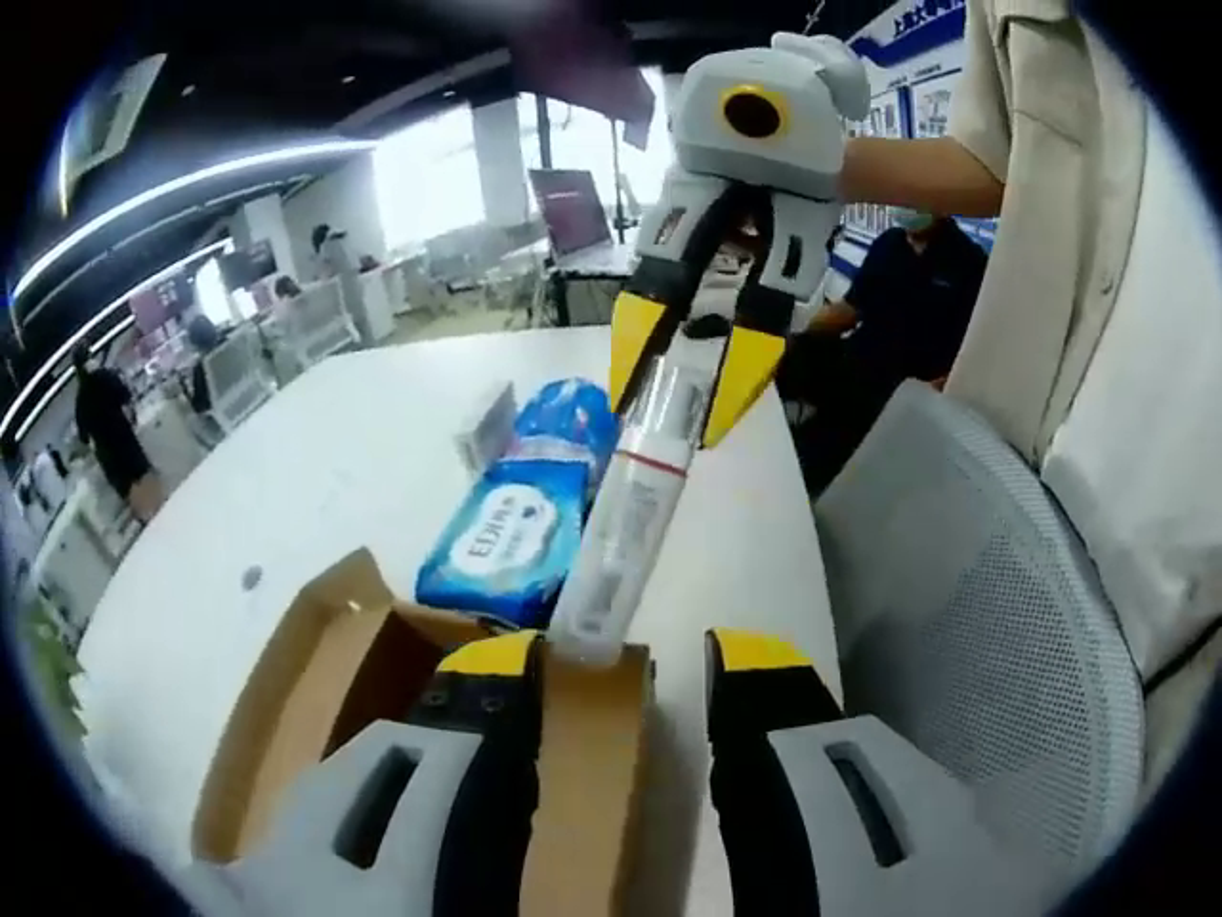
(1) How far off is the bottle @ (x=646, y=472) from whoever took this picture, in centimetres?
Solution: 14 cm
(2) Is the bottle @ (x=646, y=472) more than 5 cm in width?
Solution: no
